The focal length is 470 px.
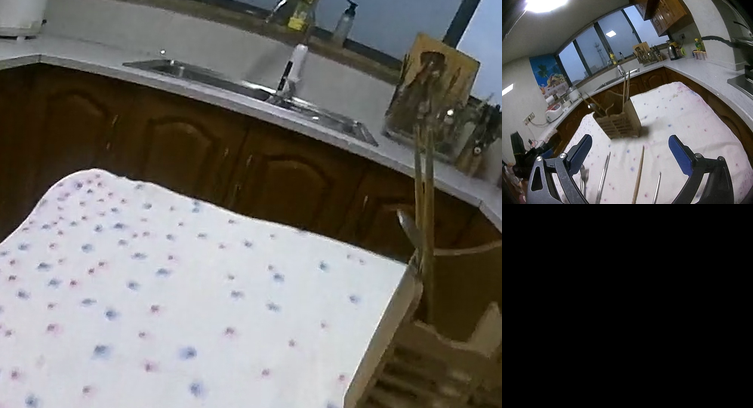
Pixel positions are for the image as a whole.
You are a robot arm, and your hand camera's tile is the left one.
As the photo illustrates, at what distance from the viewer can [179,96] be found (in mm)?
1297

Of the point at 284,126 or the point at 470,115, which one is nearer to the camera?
the point at 284,126

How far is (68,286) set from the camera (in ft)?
1.335

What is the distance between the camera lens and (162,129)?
4.363 feet

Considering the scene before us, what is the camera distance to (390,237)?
4.570 ft

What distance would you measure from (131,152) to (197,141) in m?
0.199

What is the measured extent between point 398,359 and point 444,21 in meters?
1.956

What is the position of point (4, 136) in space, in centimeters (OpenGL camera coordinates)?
(-73.5, 24.4, -125.3)

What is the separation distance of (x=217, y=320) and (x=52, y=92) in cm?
115.3

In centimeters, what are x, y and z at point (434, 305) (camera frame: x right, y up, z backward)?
(13.8, -7.4, -32.7)

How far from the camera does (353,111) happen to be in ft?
5.912

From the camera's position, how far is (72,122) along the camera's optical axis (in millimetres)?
1335

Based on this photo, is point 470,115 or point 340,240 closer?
point 340,240

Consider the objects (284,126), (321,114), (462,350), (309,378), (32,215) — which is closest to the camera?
(462,350)

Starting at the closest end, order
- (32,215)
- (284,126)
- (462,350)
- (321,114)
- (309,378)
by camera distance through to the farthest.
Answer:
(462,350)
(309,378)
(32,215)
(284,126)
(321,114)

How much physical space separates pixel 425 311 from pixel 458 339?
2.17 inches

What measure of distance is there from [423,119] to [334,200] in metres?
0.572

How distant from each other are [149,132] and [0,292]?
1006mm

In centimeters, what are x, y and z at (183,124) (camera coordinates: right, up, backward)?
(-19.4, 23.3, -132.1)

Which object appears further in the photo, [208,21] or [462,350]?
[208,21]

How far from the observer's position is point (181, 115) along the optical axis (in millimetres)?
1313

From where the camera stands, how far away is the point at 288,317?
46.1 cm

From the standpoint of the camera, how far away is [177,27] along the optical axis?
1.770 m
